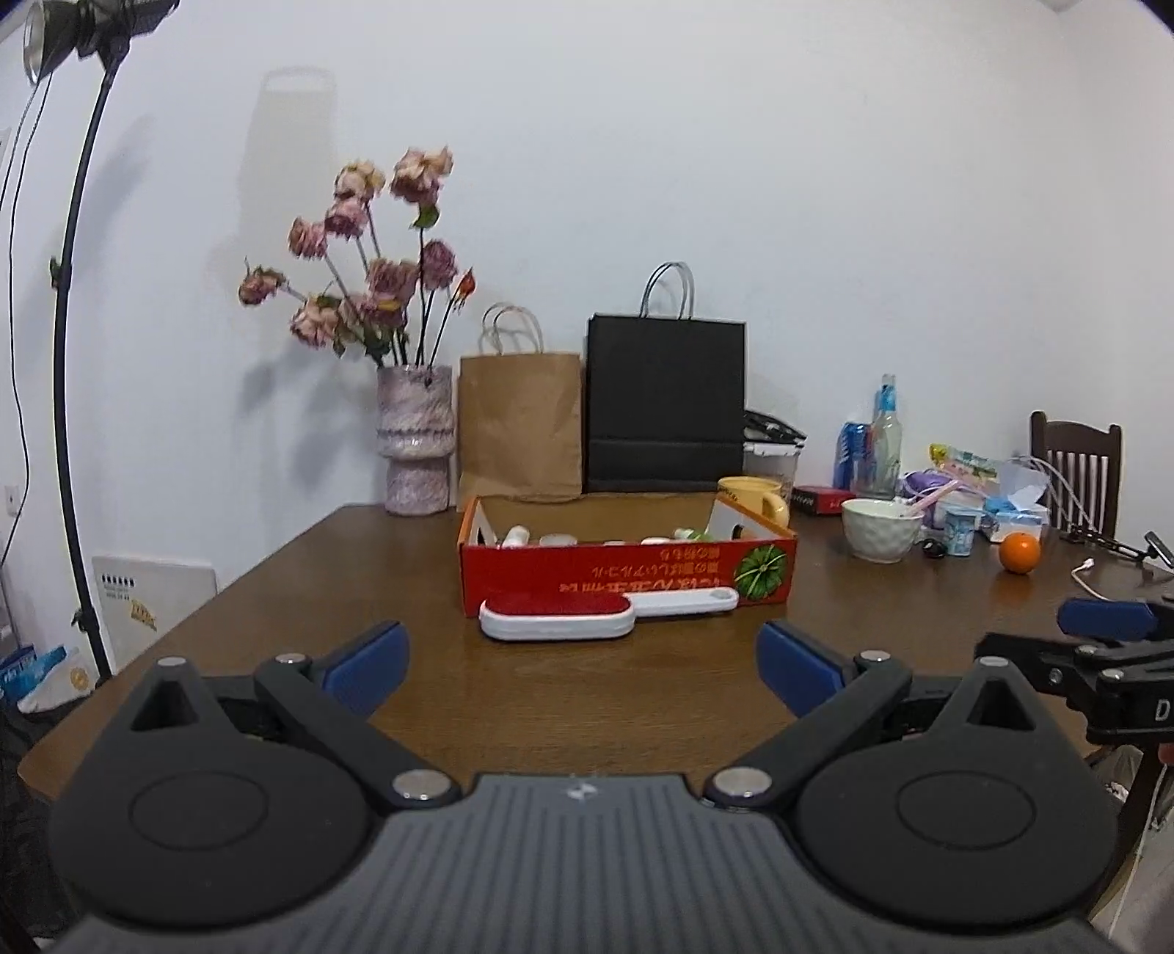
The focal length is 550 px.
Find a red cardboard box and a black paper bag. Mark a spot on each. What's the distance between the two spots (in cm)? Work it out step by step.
Red cardboard box: at (748, 555), depth: about 51.4 cm
Black paper bag: at (666, 382), depth: about 85.3 cm
Gap in the image plane: about 23.5 cm
Depth gap = 85.3 - 51.4 = 33.9 cm
Straight-line distance = sqrt(gap in the image plane^2 + depth gap^2) = sqrt(23.5^2 + 33.9^2) = 41.2 cm
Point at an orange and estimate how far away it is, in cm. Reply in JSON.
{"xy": [1021, 548], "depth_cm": 57.2}
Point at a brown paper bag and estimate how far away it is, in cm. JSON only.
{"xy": [519, 405], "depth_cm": 89.4}
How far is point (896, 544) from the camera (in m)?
0.635
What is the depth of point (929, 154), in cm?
88.3
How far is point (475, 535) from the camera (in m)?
0.560
